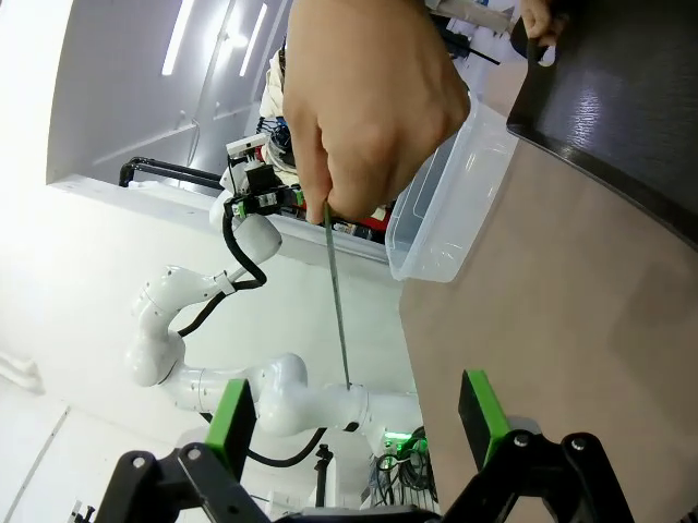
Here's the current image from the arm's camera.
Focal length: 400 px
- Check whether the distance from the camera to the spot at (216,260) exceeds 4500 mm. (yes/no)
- no
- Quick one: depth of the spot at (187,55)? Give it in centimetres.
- 289.8 cm
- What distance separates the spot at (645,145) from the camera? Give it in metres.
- 0.252 m
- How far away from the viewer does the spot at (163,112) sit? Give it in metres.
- 2.934 m
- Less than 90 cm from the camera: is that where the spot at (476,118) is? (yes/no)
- yes
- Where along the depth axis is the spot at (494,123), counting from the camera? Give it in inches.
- 20.4 in
